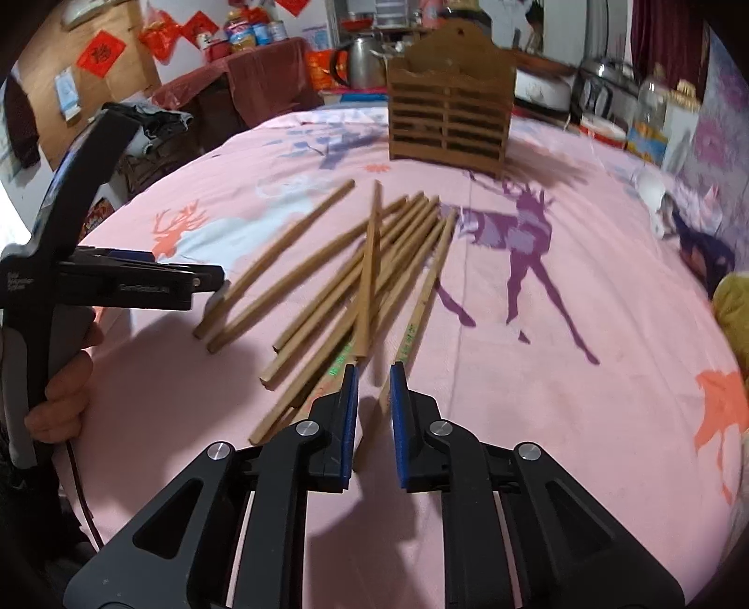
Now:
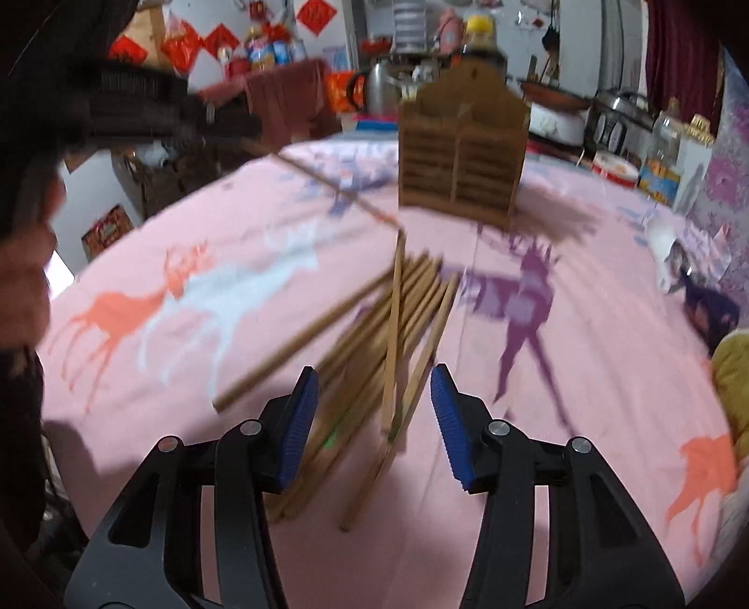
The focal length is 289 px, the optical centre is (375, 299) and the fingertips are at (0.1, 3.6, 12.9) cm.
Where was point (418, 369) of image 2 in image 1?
[424, 293]
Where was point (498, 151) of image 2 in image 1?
[487, 102]
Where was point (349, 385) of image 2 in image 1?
[352, 310]
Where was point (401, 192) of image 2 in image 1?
[392, 144]
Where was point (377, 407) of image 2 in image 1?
[385, 329]
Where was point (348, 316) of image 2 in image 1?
[347, 250]
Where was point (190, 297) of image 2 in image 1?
[183, 251]
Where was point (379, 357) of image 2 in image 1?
[383, 283]
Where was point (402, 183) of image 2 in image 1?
[392, 135]
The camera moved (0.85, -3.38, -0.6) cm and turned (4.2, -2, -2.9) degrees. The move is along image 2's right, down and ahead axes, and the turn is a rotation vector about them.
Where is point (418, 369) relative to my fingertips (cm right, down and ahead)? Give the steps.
In image 1: (424, 293)
Lens distortion: small
Without the rotation = (424, 293) rotated by (-4.2, 2, 2.9) degrees = (434, 317)
Parallax in y = 317 - 369 = -52 px
Pixels from centre = 317 - 299 = 18 px
Depth = (focal length × move down - pixels from centre × move ahead) / parallax = (289 × (-3.38) - 18 × (-0.6)) / (-52) = (-976.82 - (-10.8)) / (-52) = -966.02 / (-52) = 18.6 cm
Right of the camera ≈ 2.9 cm
Down from the camera ≈ 4.7 cm
From the fingertips = (right, down, depth) - fingertips = (2.9, 4.7, 18.6) - (0.1, 3.6, 12.9) = (2.8, 1.1, 5.7) cm
Would the fingertips close on that exact spot? no
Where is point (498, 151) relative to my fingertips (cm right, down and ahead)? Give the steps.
In image 1: (487, 102)
Lens distortion: too large to triangulate
Depth by eye ≈ 25.0 cm
Right of the camera ≈ 12.8 cm
Down from the camera ≈ -15.2 cm
From the fingertips = (right, down, depth) - fingertips = (12.8, -15.2, 25.0) - (0.1, 3.6, 12.9) = (12.7, -18.8, 12.1) cm
Would the fingertips close on that exact spot? no
